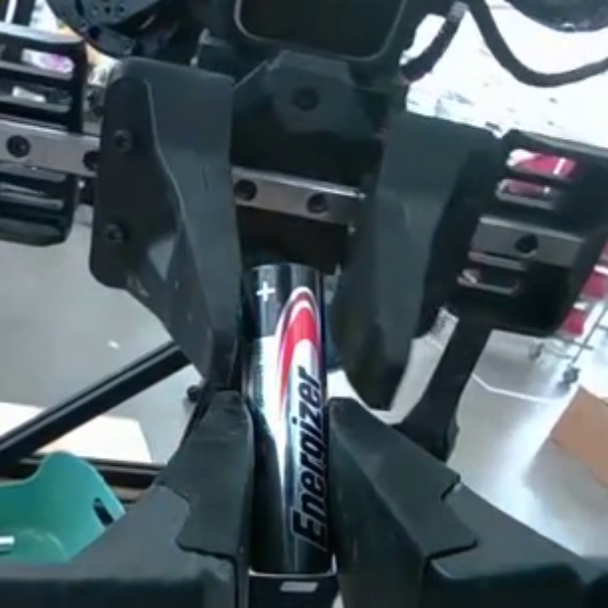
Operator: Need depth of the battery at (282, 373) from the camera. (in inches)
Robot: Approx. 4 inches
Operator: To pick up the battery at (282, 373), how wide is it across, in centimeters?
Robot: Approx. 1 centimeter
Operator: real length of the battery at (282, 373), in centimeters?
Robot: Approx. 5 centimeters
